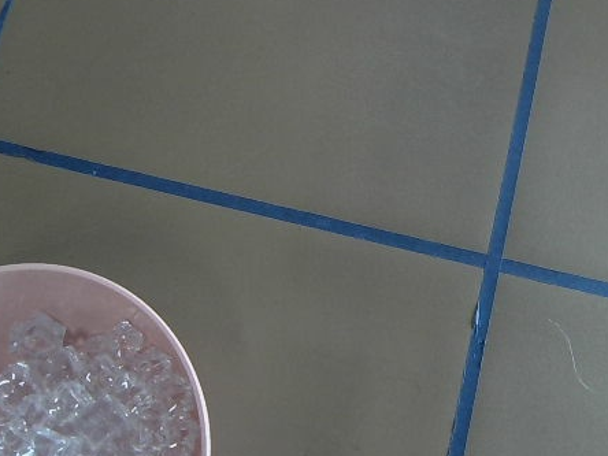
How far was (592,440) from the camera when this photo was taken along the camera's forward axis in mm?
391

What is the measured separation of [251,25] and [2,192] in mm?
218

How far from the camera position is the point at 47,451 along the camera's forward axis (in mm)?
378

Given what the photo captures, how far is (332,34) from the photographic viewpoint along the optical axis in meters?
0.479

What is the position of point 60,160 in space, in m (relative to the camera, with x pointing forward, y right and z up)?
(0.471, -0.174, 0.049)

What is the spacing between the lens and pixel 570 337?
0.408 m

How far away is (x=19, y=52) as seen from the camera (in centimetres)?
49.7

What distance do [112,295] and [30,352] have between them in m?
0.081

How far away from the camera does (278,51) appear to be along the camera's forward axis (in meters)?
0.479

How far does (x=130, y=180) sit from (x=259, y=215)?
9.7 centimetres

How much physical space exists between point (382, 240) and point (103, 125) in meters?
0.221

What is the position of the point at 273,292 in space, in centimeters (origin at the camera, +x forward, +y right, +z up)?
(43.3, -2.1, -4.4)

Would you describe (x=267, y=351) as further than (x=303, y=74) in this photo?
No

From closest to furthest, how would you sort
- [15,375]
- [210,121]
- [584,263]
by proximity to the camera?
[15,375] → [584,263] → [210,121]

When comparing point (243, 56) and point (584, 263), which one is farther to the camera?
point (243, 56)

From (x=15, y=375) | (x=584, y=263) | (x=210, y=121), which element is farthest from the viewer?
(x=210, y=121)

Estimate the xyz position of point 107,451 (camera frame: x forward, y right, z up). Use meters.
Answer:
(0.378, -0.113, -0.129)

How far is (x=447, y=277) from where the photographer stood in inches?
16.75

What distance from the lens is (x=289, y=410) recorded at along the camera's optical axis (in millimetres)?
413

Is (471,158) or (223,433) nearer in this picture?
(223,433)

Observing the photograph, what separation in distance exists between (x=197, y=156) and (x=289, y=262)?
103 mm

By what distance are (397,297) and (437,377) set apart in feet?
0.190

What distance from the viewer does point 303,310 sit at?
42.8 cm
